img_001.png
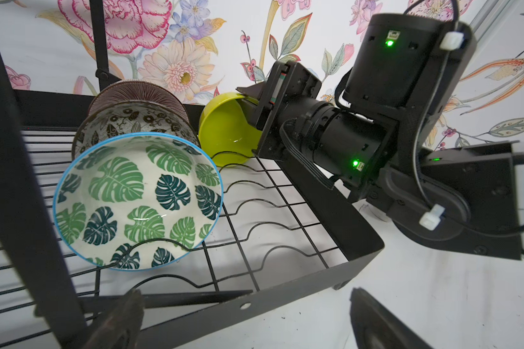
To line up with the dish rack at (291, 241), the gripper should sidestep right.
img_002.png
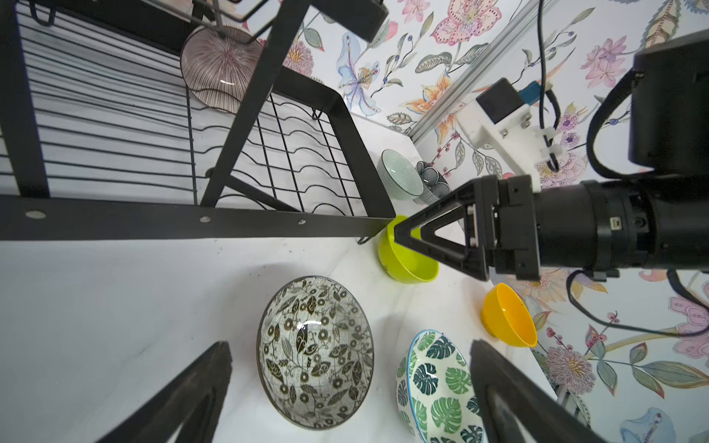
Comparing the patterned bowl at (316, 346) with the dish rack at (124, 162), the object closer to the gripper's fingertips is the patterned bowl.
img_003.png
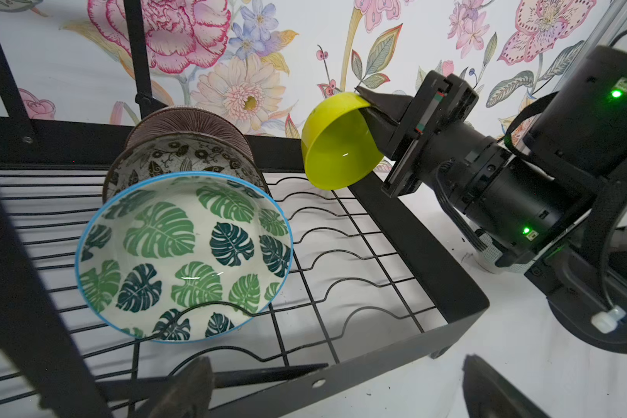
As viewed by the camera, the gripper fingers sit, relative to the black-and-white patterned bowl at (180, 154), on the right.
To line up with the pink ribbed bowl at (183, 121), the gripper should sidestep left.
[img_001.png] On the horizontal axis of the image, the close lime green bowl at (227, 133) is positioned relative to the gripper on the left.
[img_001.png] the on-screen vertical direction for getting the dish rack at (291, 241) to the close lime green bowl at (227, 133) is up
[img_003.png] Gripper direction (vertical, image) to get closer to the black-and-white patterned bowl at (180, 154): up.
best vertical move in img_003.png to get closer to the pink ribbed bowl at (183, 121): up
